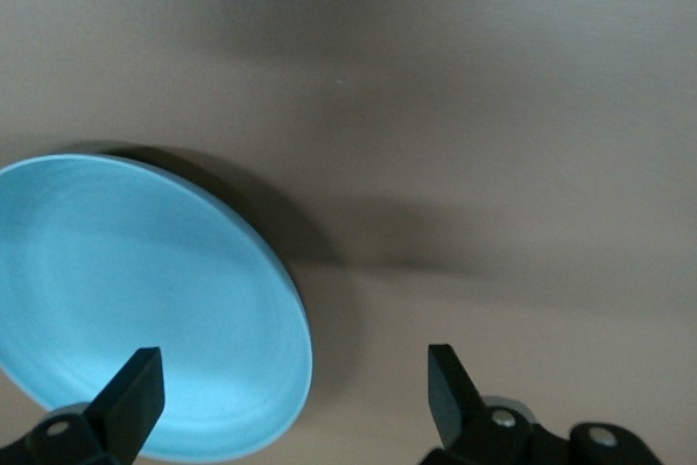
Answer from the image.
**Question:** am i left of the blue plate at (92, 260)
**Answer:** no

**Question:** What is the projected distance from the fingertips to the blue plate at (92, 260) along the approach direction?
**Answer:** Looks like 3.4 inches.

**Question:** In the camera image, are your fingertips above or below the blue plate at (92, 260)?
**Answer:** The fingertips appear below the blue plate at (92, 260) in the camera image.

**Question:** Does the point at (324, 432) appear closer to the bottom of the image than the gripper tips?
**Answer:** Yes.

